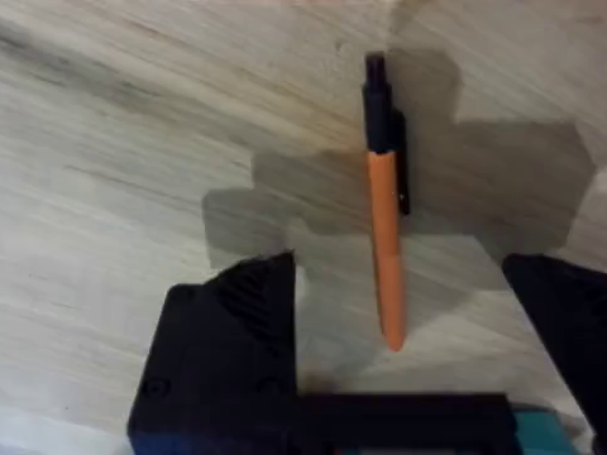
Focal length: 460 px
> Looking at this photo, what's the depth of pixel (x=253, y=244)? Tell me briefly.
From where the picture was taken, pixel (x=253, y=244) is about 20.1 centimetres away.
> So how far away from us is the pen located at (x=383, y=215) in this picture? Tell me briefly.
The depth of the pen located at (x=383, y=215) is 18.2 centimetres.
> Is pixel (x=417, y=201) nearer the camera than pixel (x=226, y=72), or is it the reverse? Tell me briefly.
Between pixel (x=226, y=72) and pixel (x=417, y=201), the nearer to the camera turns out to be pixel (x=226, y=72).
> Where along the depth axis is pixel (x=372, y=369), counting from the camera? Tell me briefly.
Pixel (x=372, y=369) is at a depth of 25.1 centimetres.
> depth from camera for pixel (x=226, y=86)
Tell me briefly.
The camera sees pixel (x=226, y=86) at a depth of 16.1 centimetres.
